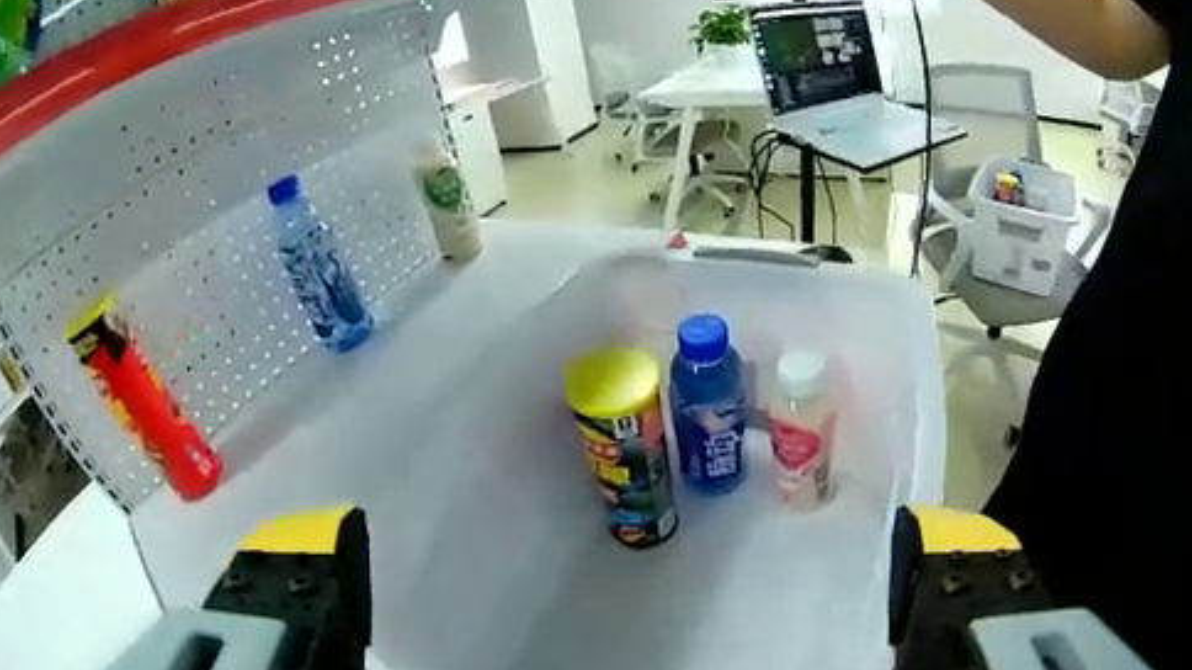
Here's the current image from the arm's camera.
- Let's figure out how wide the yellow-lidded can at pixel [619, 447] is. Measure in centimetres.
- approx. 6.0 cm
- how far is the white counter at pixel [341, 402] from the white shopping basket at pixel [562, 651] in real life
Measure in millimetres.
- approx. 321 mm
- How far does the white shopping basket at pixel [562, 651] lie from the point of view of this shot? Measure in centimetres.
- approx. 35.7 cm
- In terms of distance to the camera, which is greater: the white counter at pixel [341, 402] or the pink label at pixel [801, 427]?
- the white counter
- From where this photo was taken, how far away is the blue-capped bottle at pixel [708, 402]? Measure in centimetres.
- approx. 41.0 cm
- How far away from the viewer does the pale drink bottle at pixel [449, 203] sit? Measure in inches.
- approx. 25.8 in
